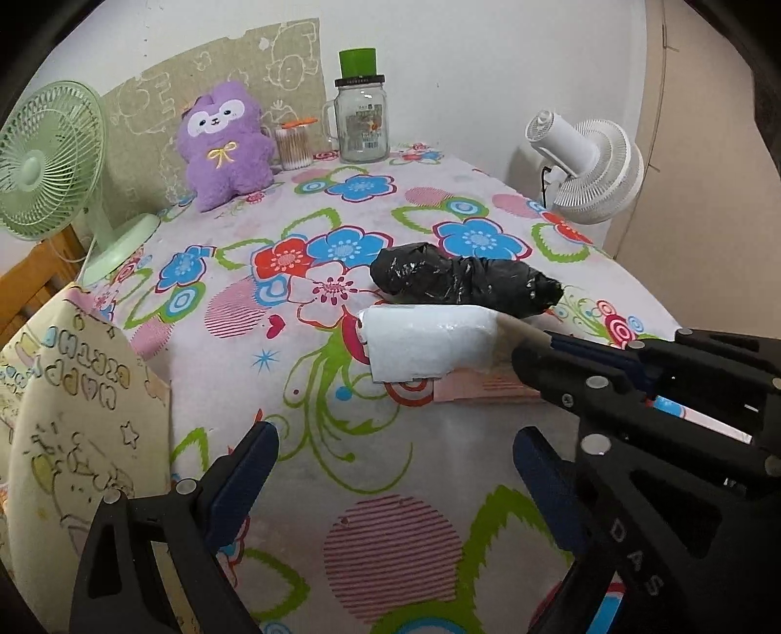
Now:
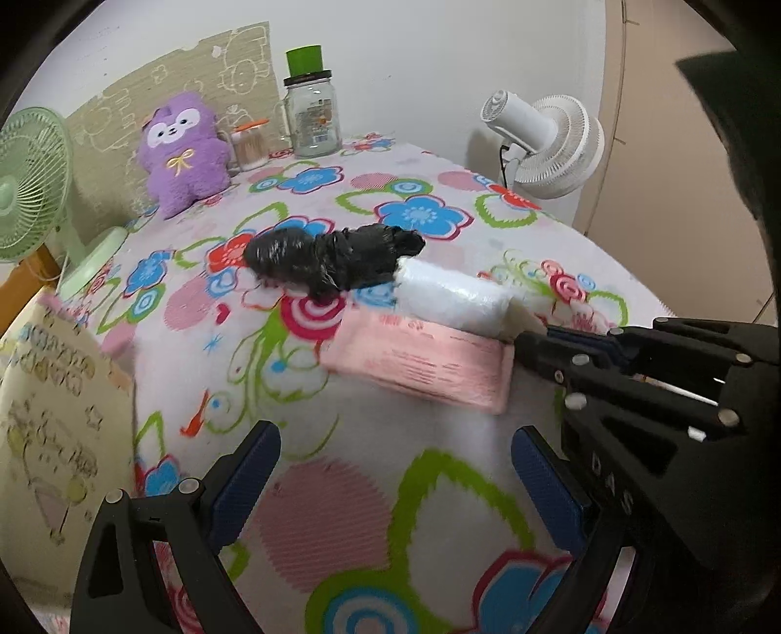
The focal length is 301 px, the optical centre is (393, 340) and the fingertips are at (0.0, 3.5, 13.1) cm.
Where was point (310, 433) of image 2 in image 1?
[382, 468]
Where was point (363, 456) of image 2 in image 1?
[436, 494]
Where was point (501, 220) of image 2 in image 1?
[557, 253]
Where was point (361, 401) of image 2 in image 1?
[434, 437]
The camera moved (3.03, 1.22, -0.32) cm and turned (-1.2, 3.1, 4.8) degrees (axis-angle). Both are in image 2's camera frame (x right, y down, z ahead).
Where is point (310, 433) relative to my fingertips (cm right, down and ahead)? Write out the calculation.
Match in image 1: (382, 468)
Lens distortion: small
With the camera's turn undone = (382, 468) rotated by (1.2, -3.1, -4.8) degrees = (376, 462)
Parallax in x = 376 − 310 = 66 px
Pixels from centre = 376 − 393 = -17 px
Depth = (focal length × move right − pixels from centre × move ahead) / parallax = (301 × 3.03 − (-17) × (-0.32)) / 66 = (912.03 − 5.44) / 66 = 906.59 / 66 = 13.7 cm
Right of the camera ≈ -4.0 cm
Down from the camera ≈ 4.5 cm
Offset = (right, down, depth) − fingertips = (-4.0, 4.5, 13.7) − (0.0, 3.5, 13.1) = (-4.0, 1.0, 0.6) cm
Between the fingers? maybe
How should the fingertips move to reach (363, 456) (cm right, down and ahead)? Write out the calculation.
Match in image 1: (436, 494)
Lens distortion: too large to triangulate
Estimated depth ≈ 12.2 cm
Right of the camera ≈ -1.3 cm
Down from the camera ≈ 5.0 cm
Offset = (right, down, depth) − fingertips = (-1.3, 5.0, 12.2) − (0.0, 3.5, 13.1) = (-1.3, 1.5, -0.9) cm
Between the fingers? maybe
